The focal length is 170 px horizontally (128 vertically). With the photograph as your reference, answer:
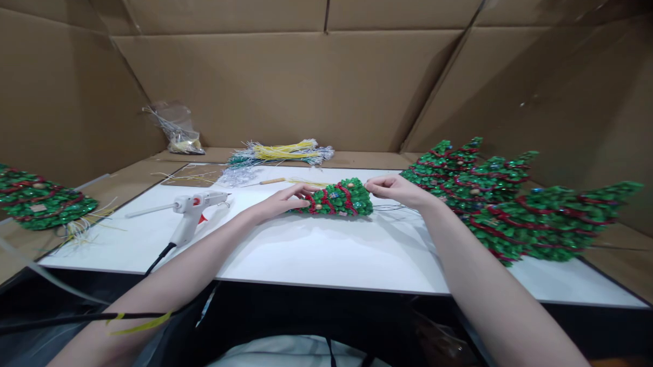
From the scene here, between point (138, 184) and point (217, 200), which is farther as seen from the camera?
point (138, 184)

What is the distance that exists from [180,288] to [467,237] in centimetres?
38.1

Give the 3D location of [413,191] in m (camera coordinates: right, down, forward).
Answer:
(0.137, 0.016, 0.314)

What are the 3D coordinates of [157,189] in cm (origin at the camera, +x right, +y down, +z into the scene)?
(-43.8, 2.2, 36.2)

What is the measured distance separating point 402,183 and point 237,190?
0.365 metres

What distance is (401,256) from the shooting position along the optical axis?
0.313m

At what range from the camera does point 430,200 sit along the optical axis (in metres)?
0.306

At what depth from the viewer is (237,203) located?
14.24 inches

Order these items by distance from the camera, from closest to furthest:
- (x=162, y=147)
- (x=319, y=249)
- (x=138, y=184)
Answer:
(x=319, y=249), (x=138, y=184), (x=162, y=147)

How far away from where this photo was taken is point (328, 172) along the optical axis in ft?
1.769

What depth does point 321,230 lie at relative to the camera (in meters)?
0.333

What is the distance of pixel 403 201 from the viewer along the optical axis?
320 mm

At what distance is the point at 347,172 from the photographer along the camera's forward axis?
555 millimetres

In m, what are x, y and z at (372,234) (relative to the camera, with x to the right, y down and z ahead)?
(0.081, 0.125, 0.344)

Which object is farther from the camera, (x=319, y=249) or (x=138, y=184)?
(x=138, y=184)

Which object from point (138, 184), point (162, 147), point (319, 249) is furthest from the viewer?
point (162, 147)

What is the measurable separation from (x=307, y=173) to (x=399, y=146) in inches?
16.24

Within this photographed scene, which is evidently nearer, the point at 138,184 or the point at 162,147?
the point at 138,184

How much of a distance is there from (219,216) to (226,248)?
0.122 metres

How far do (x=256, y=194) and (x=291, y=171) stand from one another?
160 mm

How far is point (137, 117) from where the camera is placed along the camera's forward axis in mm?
445

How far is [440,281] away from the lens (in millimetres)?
286

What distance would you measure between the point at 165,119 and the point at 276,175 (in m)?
0.527
